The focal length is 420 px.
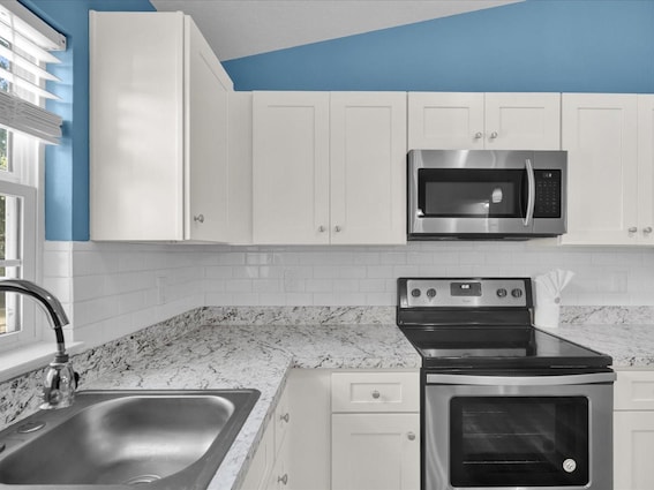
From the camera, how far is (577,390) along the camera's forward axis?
66.7 inches

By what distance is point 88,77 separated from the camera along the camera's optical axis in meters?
1.46

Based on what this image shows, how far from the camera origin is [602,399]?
171cm

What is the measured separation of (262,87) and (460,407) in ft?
6.46

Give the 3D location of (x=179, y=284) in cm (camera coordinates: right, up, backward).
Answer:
(-73, -20, -214)

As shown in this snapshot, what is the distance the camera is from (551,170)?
2003 millimetres

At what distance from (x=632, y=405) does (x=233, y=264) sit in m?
2.04

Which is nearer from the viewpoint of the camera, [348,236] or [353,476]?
[353,476]

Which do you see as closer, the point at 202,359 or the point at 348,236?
the point at 202,359

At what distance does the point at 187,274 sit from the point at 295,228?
2.13ft

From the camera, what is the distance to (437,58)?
2.46 m

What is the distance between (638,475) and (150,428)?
194 centimetres

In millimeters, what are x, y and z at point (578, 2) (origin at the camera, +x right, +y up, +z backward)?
(1476, 1421, -2439)

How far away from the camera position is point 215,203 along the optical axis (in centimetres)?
173

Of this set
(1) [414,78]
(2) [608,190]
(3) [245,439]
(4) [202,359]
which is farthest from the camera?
(1) [414,78]

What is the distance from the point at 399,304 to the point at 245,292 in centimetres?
88

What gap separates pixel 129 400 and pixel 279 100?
1.48 metres

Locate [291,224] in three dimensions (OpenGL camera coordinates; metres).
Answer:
(-0.18, 0.10, -2.10)

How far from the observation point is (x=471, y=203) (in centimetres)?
203

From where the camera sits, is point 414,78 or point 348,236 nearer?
point 348,236

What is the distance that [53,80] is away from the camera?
136 cm

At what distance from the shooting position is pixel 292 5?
2.12 metres

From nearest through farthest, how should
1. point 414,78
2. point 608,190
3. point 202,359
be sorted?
point 202,359
point 608,190
point 414,78
